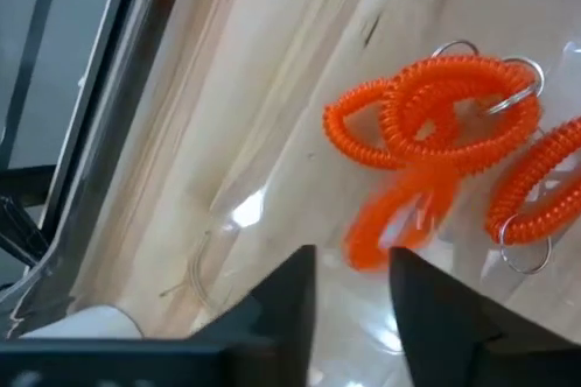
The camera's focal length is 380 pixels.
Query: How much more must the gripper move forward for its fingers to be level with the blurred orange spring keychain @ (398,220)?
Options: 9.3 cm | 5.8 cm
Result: 5.8 cm
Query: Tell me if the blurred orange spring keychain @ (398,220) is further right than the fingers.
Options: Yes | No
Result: Yes
